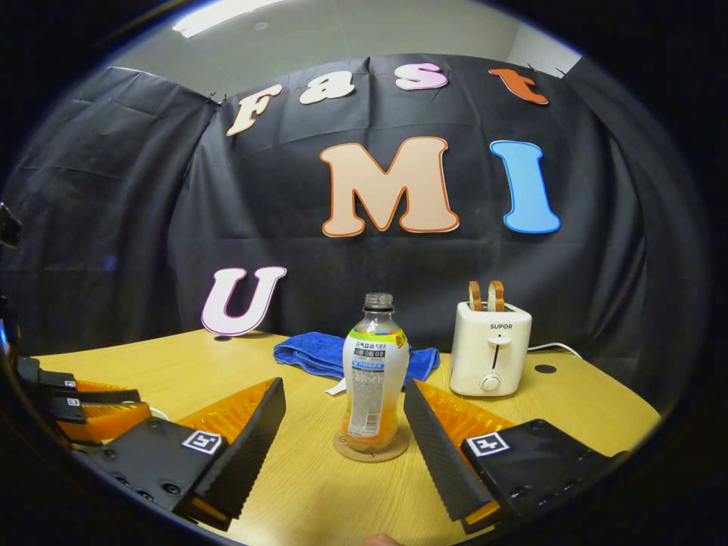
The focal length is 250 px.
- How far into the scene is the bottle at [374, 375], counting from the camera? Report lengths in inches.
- 7.7 inches.
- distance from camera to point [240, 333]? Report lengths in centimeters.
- 68.9 centimeters.
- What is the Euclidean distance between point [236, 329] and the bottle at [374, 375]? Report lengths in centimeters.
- 67.6 centimeters.
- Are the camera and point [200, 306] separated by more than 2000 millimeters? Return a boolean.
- False
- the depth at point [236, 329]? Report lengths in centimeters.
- 70.5 centimeters.
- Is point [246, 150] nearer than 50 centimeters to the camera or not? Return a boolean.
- False
